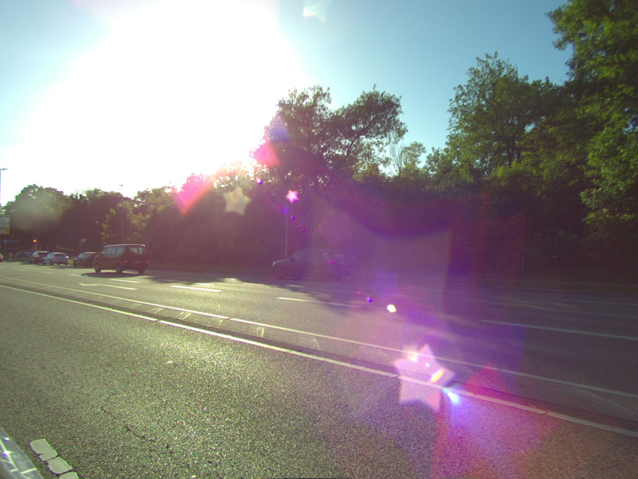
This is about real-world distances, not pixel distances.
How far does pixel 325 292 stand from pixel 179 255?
34221mm

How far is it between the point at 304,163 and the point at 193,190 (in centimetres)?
2533

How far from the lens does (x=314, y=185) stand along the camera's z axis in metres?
32.8

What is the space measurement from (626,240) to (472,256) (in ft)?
23.8

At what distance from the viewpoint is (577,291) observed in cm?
1551

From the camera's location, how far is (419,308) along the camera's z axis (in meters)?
10.0

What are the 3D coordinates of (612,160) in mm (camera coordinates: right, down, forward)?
(14978, -3923, 20575)

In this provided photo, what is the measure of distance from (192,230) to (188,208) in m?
4.60

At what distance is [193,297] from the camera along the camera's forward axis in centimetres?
1217

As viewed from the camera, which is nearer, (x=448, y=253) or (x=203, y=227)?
(x=448, y=253)

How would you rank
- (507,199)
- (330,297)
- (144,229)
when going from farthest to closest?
1. (144,229)
2. (507,199)
3. (330,297)

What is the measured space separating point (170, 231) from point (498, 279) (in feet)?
138

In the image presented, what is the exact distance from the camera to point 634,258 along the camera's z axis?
18.5m

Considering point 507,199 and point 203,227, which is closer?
point 507,199

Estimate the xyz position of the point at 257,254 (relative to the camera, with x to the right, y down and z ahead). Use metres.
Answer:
(-5.63, 1.29, 36.18)

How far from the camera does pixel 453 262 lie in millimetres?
24848

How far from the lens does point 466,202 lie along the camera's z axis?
25745mm

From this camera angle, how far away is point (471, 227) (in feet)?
76.3

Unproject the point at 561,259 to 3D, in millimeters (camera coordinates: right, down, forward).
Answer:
(12756, 1025, 21233)

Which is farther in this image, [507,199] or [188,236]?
[188,236]

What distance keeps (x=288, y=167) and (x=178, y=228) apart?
25.3 m

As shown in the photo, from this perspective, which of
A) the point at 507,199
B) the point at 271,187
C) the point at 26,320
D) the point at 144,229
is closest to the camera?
the point at 26,320

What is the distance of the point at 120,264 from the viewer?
84.6 ft
